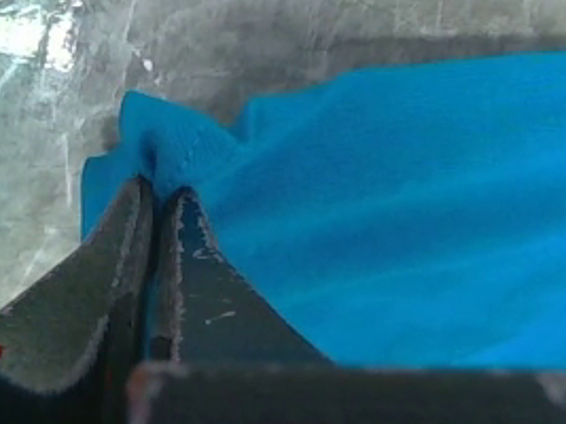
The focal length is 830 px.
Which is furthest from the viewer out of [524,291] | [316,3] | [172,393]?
[524,291]

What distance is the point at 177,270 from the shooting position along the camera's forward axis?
10.2cm

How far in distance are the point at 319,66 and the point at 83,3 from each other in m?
0.059

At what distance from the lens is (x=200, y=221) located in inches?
4.80

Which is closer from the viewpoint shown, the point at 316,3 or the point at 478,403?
the point at 478,403

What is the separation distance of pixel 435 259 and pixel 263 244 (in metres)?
0.044

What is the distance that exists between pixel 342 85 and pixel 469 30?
0.034 meters

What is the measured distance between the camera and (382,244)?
211 mm

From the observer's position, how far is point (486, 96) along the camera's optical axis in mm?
205

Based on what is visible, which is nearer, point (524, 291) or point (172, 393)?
point (172, 393)

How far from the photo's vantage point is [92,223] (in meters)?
0.209

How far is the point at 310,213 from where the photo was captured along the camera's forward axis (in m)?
0.201

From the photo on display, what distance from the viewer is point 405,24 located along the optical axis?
7.86 inches

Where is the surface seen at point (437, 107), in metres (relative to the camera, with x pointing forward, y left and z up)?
(0.203, -0.037, 0.026)

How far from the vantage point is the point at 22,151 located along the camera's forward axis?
0.662ft

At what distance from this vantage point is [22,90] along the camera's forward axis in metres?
0.194

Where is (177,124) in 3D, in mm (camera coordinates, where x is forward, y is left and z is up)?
(170, 22, 18)

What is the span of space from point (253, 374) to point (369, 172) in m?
0.169

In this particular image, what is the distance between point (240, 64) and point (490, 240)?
0.251ft

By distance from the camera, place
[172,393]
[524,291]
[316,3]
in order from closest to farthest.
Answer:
1. [172,393]
2. [316,3]
3. [524,291]

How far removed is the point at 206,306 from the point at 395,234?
12.5 centimetres

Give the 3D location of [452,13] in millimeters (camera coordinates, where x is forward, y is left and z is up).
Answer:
(200, -41, 48)
